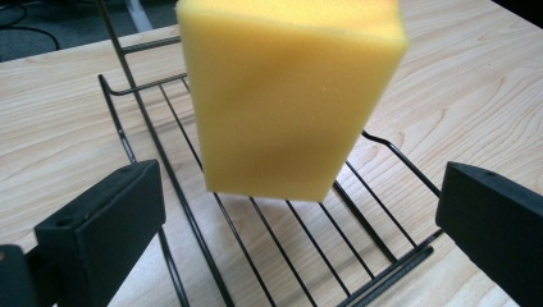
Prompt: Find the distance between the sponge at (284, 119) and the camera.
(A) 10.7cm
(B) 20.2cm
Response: (A)

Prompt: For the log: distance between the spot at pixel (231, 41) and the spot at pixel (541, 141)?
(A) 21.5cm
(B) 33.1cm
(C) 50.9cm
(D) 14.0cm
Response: (B)

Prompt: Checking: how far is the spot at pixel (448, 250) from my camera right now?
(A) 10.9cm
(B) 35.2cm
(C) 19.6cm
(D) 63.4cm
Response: (C)

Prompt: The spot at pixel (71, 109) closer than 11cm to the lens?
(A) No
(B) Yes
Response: (A)

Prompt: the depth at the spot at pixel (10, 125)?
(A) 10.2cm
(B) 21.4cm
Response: (B)

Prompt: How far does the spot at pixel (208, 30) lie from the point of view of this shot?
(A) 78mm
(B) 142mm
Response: (A)

